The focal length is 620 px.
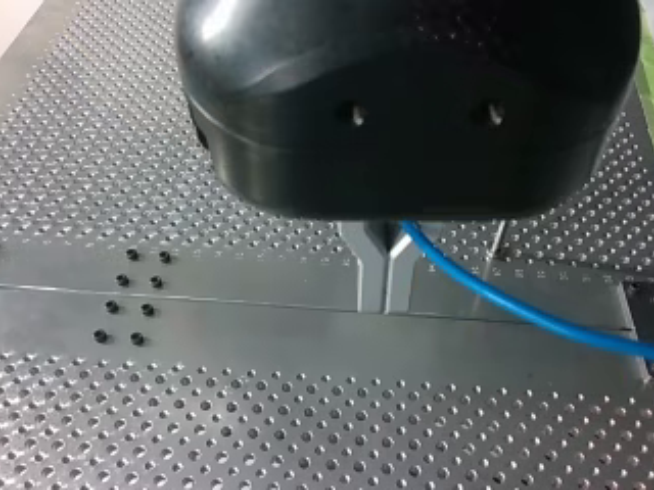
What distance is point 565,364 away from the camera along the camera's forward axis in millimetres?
503

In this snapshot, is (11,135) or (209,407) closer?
(209,407)

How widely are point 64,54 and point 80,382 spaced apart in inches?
19.42

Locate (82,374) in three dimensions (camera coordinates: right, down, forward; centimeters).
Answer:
(-19.4, 10.3, 49.6)

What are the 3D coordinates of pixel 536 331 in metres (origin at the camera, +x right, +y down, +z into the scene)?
(0.178, 0.074, 0.524)

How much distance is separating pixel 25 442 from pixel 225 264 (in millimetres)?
213

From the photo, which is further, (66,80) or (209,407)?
(66,80)

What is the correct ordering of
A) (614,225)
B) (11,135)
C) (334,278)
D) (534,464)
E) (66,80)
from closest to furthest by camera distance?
(534,464) → (334,278) → (614,225) → (11,135) → (66,80)

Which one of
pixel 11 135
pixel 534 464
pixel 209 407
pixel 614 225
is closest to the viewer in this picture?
pixel 534 464

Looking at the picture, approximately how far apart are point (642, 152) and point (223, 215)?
46.2 cm

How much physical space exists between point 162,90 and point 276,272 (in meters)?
0.321

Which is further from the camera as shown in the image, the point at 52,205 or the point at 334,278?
the point at 52,205

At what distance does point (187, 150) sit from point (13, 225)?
18.8cm

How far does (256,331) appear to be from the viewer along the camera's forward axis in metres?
0.522

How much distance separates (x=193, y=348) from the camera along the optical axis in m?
0.511

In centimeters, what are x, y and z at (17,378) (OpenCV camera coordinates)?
(-24.3, 10.5, 49.2)

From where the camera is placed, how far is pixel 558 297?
0.550m

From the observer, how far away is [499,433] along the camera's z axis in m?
0.460

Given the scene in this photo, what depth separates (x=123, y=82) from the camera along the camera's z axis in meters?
0.766

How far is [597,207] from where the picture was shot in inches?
24.68

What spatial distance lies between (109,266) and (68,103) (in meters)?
0.269

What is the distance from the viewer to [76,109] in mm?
729

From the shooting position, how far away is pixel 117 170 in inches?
25.92
